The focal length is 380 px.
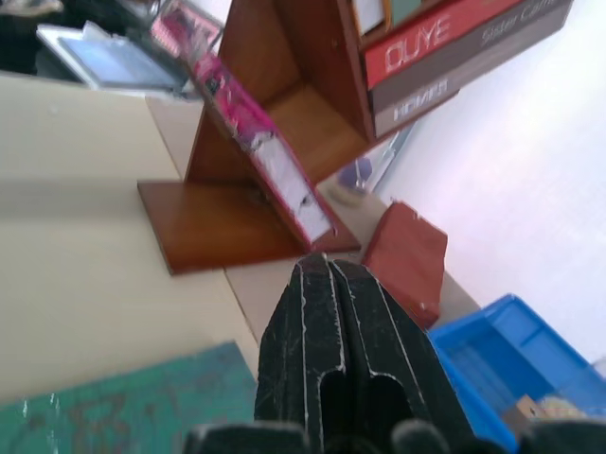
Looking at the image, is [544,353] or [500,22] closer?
[500,22]

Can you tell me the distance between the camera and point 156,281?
409 mm

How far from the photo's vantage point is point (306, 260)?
84 mm

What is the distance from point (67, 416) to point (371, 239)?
463mm

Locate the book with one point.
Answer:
[251, 132]

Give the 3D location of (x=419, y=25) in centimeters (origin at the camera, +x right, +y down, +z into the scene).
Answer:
(10.9, -18.3, 33.4)

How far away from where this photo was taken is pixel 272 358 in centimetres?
6.3

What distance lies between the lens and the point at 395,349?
0.06m

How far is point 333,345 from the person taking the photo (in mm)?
61

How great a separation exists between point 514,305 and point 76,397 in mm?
555

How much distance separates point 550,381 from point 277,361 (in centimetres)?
57.4

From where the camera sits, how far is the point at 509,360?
0.52 metres

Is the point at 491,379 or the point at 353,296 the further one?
the point at 491,379

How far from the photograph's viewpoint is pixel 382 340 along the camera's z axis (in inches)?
2.48

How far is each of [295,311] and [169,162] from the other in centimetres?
56.1

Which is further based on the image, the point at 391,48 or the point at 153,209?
the point at 153,209

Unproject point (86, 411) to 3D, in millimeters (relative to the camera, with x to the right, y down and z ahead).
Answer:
(-156, 136, 271)

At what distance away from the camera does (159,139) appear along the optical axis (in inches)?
24.44
